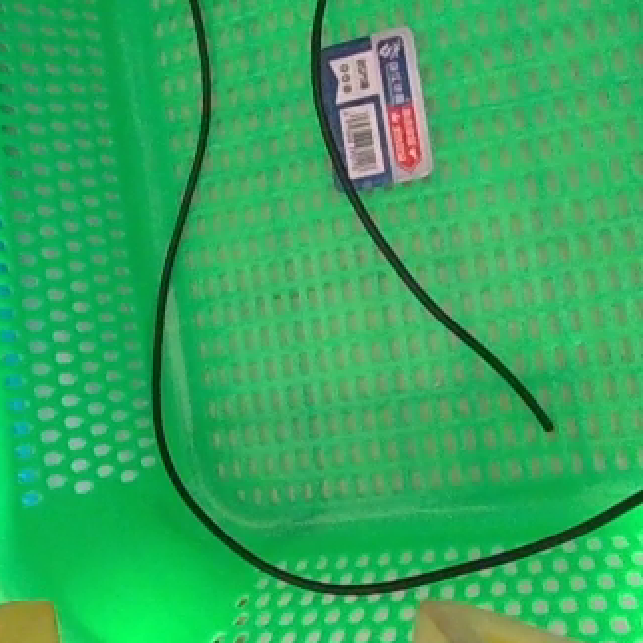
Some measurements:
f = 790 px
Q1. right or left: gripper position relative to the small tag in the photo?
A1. left

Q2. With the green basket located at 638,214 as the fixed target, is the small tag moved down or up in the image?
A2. down

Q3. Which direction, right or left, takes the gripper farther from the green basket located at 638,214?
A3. left

